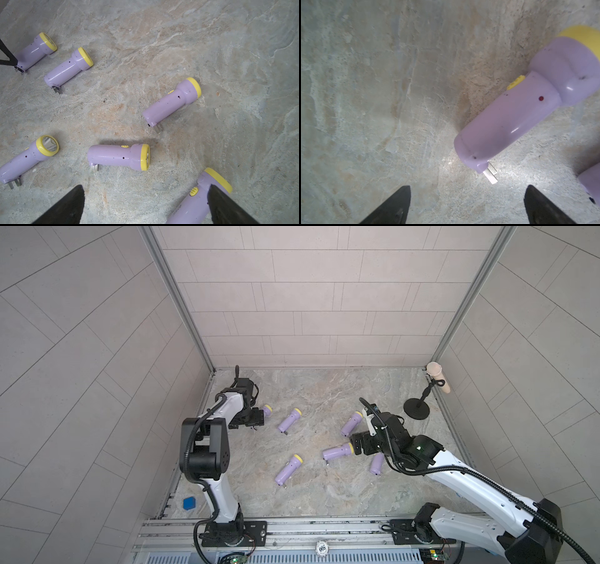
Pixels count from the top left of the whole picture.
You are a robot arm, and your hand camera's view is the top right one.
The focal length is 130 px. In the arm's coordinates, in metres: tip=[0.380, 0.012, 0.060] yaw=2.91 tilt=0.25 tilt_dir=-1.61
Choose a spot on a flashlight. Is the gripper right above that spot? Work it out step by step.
Flashlight: at (516, 121)
Where the gripper would land: (469, 155)
Offset right in the picture ≈ 0.037 m
Offset up in the picture ≈ 0.047 m
Picture right, in the arm's axes = (cos(yaw), sin(yaw)) = (cos(2.91), sin(2.91)) = (-0.973, 0.230)
Picture up, in the arm's axes = (-sin(yaw), cos(yaw)) = (-0.230, -0.973)
Move = offset right · picture right + offset up · picture up = 0.037 · (-0.973, 0.230) + 0.047 · (-0.230, -0.973) = (-0.047, -0.037) m
Goal = tip + move = (0.380, 0.012) + (-0.047, -0.037) = (0.333, -0.025) m
Length of the move = √((-0.047)² + (-0.037)²) = 0.060 m
Lined up (within 0.02 m)? 0.060 ≥ 0.02, so no
